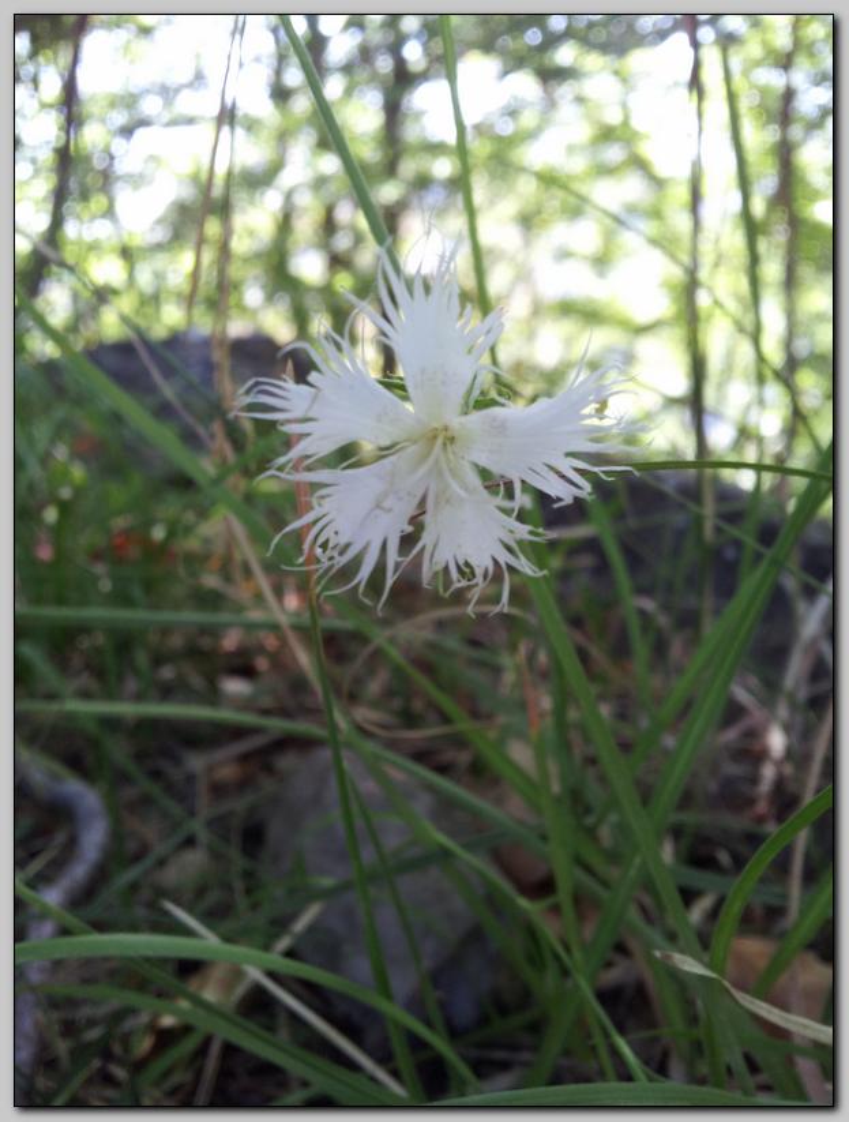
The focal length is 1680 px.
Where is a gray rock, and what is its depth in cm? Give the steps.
Position in the image: (419, 890)
Edges: (299, 760), (462, 1029)
Apparent size = sqrt((462 - 299)^2 + (1029 - 760)^2) = 315 px
Actual size ≈ 5.1 cm
Distance = focal length * actual size / apparent size = 1680 * 5.1 / 315 = 27.2 cm
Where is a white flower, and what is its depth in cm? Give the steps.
Position in the image: (428, 442)
Edges: (240, 412), (605, 469)
Apparent size = sqrt((605 - 240)^2 + (469 - 412)^2) = 369 px
Actual size ≈ 3.8 cm
Distance = focal length * actual size / apparent size = 1680 * 3.8 / 369 = 17.3 cm
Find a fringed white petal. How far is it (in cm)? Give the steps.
Position in the image: (331, 405)
Edges: (240, 398), (414, 416)
Apparent size = sqrt((414 - 240)^2 + (416 - 398)^2) = 175 px
Actual size ≈ 1.8 cm
Distance = focal length * actual size / apparent size = 1680 * 1.8 / 175 = 17.3 cm
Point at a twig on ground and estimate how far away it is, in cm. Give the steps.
Position in the image: (53, 895)
Edges: (18, 1104), (75, 780)
Apparent size = sqrt((75 - 18)^2 + (1104 - 780)^2) = 329 px
Actual size ≈ 5.6 cm
Distance = focal length * actual size / apparent size = 1680 * 5.6 / 329 = 28.6 cm
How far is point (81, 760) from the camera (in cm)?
32.7
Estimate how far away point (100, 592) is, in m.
0.336
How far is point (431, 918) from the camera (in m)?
0.263
